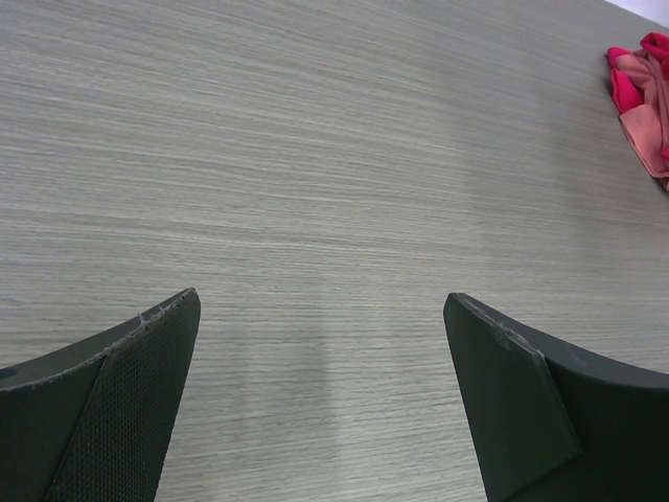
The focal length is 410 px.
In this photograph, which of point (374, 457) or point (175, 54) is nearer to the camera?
point (374, 457)

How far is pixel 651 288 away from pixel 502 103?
0.233m

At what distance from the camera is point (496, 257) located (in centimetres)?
33.0

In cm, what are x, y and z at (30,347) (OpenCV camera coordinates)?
(-14.5, 4.5, 19.3)

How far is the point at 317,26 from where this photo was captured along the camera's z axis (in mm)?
361

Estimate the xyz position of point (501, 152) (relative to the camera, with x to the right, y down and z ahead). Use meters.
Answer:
(0.157, -0.096, 0.387)

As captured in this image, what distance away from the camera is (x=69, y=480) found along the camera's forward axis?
74mm

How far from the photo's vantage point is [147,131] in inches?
10.24

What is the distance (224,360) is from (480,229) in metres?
0.226

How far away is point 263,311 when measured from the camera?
242 millimetres

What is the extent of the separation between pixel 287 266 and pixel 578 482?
0.662 ft

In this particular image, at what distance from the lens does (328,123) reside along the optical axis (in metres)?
0.320

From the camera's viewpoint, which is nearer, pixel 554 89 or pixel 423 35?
pixel 423 35

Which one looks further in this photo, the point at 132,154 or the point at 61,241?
the point at 132,154

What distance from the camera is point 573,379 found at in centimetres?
7.4

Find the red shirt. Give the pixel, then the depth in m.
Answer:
[627, 92], 0.509 m

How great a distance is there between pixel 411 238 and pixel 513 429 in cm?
21.5

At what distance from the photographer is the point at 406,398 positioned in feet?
0.833
